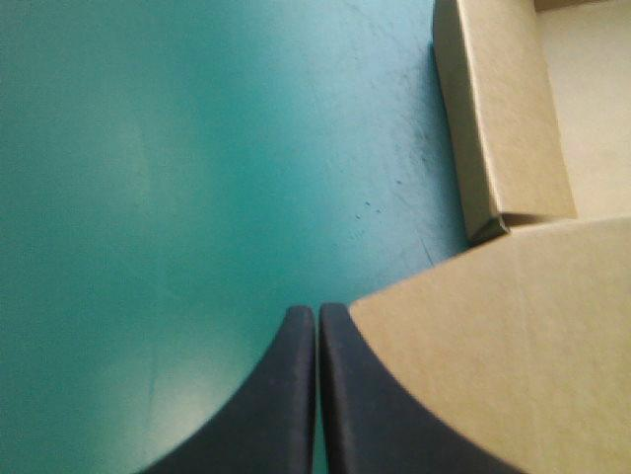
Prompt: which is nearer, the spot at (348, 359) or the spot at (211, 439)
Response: The spot at (211, 439)

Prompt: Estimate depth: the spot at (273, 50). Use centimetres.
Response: About 43.2 cm

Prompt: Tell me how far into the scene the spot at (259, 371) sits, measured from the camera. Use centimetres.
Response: About 8.6 cm

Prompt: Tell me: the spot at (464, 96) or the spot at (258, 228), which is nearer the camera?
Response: The spot at (464, 96)

